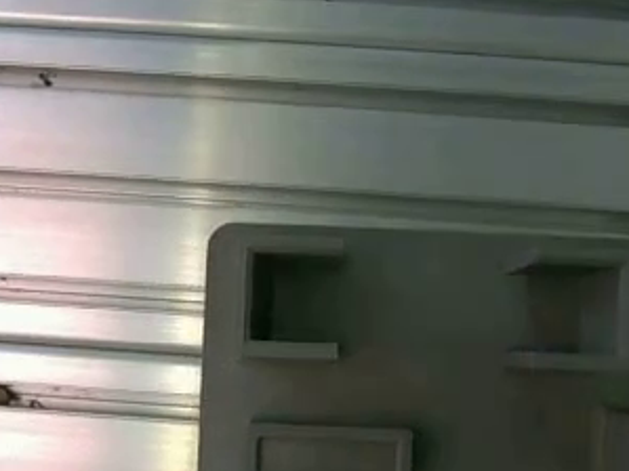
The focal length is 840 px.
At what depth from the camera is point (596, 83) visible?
31.7 cm

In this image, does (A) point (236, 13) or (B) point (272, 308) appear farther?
(A) point (236, 13)

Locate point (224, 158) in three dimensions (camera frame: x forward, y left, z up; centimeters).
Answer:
(31.3, 3.4, 2.8)

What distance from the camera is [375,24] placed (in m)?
0.32

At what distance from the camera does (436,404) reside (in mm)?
295

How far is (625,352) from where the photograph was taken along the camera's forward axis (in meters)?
0.26

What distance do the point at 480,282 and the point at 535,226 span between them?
0.03 metres

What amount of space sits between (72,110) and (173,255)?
0.07 meters

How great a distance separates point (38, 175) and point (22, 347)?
65 mm

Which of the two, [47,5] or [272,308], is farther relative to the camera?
[47,5]

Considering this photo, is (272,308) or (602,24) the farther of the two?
(602,24)

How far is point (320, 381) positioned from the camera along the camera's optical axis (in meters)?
0.30

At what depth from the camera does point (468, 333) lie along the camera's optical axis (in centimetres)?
29.9

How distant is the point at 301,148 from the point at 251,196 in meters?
0.03

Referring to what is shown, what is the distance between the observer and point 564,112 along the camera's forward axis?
316 mm

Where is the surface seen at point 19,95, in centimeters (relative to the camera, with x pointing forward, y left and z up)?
(31.5, 11.0, 5.2)

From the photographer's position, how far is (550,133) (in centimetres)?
31.4

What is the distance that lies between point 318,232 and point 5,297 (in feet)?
0.39

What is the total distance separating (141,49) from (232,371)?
125mm

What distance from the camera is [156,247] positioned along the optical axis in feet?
1.01

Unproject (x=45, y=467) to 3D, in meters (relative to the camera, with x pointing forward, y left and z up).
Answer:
(0.299, 0.100, -0.086)
